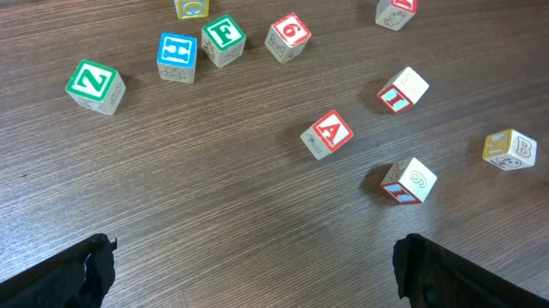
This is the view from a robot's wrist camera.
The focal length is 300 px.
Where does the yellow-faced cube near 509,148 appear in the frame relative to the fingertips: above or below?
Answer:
above
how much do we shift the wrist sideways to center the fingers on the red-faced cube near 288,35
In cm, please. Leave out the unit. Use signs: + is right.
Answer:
2.6
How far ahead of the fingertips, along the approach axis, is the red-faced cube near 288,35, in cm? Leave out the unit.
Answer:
21.8
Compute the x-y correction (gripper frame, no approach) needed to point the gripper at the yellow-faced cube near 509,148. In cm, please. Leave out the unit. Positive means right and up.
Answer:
(24.7, -5.9)
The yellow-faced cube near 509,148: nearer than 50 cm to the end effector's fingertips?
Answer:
yep
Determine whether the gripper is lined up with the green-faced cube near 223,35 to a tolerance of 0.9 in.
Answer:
nope
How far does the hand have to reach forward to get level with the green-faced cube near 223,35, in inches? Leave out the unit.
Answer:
8.0
